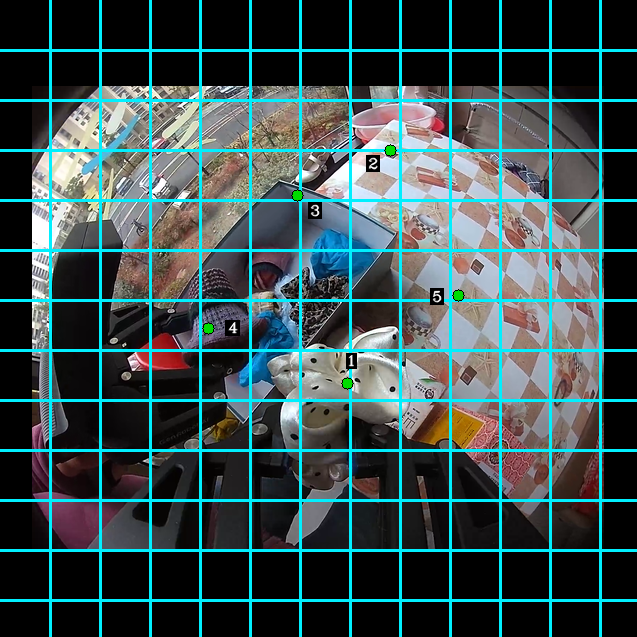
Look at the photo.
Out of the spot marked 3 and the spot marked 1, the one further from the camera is the spot marked 3.
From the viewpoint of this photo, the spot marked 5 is 28.7 cm away.
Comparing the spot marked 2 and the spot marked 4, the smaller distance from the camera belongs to the spot marked 4.
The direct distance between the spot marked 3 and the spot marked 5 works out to 29.0 cm.
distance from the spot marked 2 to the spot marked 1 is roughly 53.6 cm
